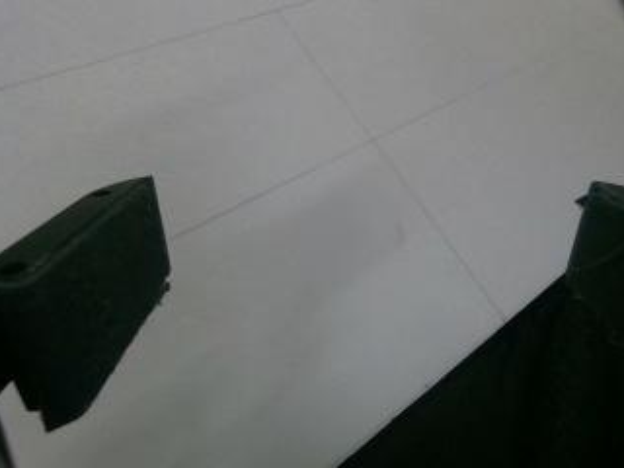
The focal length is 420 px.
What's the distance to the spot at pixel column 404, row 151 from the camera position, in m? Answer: 0.213 meters
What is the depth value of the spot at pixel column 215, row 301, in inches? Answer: 6.6 inches
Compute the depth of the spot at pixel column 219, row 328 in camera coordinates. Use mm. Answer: 164 millimeters
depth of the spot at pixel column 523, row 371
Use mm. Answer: 182 millimeters
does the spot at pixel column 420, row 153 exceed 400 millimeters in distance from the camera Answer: No
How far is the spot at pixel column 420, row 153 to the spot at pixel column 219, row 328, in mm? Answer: 130 millimeters
